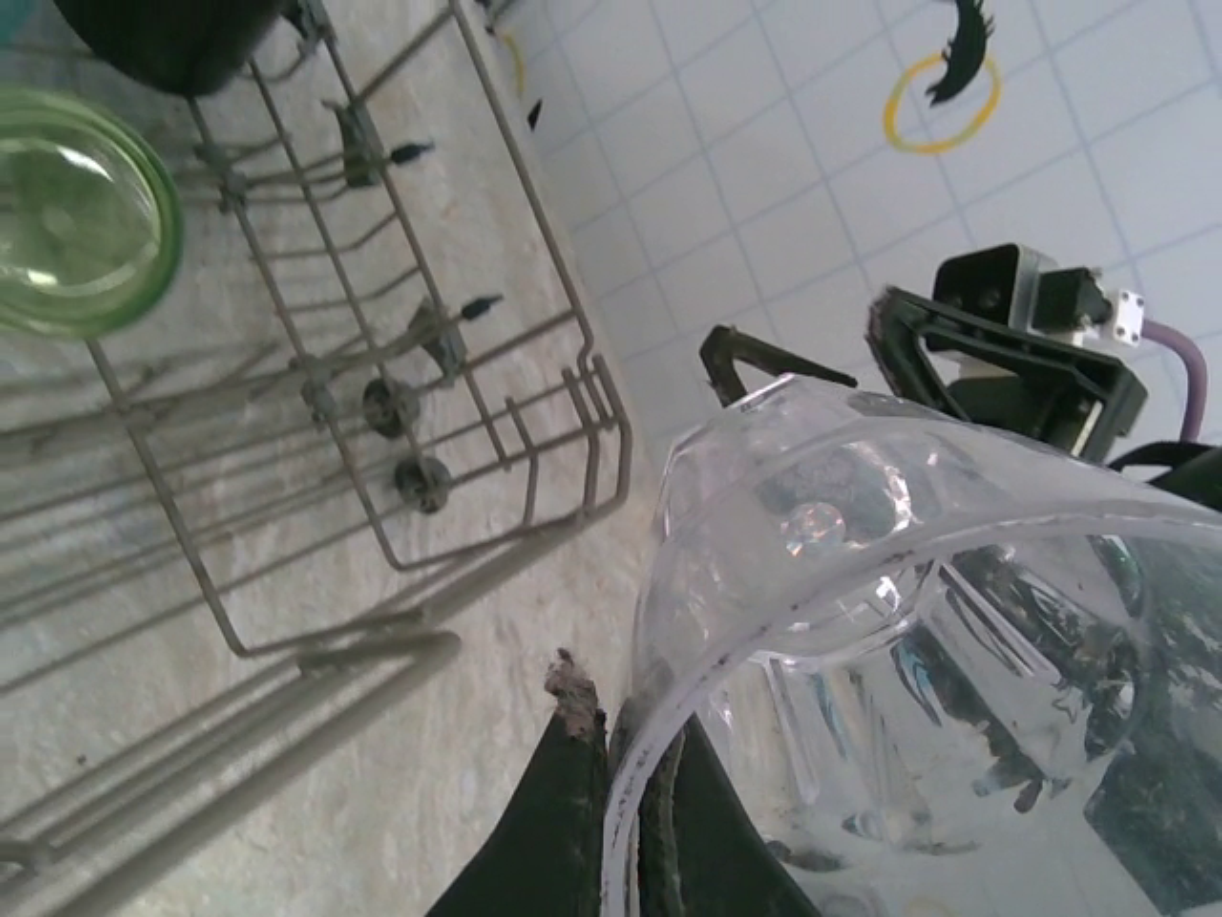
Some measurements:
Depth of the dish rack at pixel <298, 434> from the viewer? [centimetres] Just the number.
39.3
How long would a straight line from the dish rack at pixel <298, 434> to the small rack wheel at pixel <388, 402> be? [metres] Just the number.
0.054
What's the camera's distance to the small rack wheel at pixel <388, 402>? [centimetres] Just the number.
42.7
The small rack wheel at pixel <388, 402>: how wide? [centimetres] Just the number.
3.1
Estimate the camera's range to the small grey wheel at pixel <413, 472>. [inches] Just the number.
16.9
